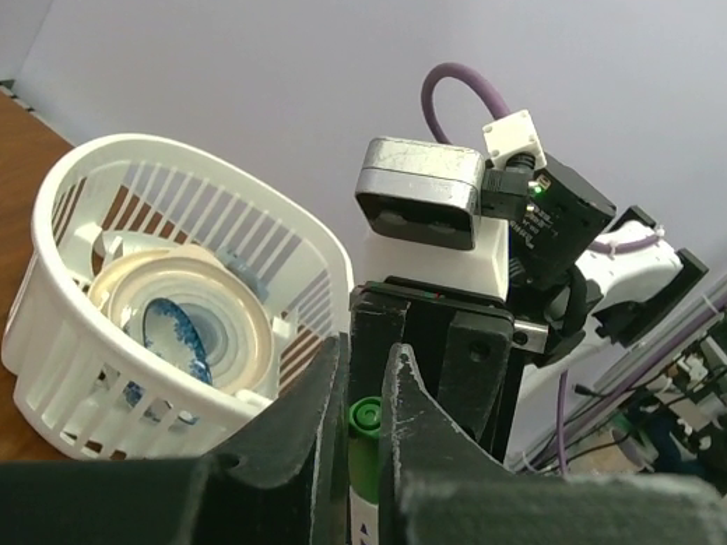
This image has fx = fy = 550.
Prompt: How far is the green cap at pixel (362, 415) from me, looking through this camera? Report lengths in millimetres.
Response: 137

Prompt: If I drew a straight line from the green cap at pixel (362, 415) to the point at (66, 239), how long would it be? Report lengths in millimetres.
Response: 575

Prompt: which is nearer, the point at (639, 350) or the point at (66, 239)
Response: point at (66, 239)

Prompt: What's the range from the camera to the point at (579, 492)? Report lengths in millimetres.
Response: 32

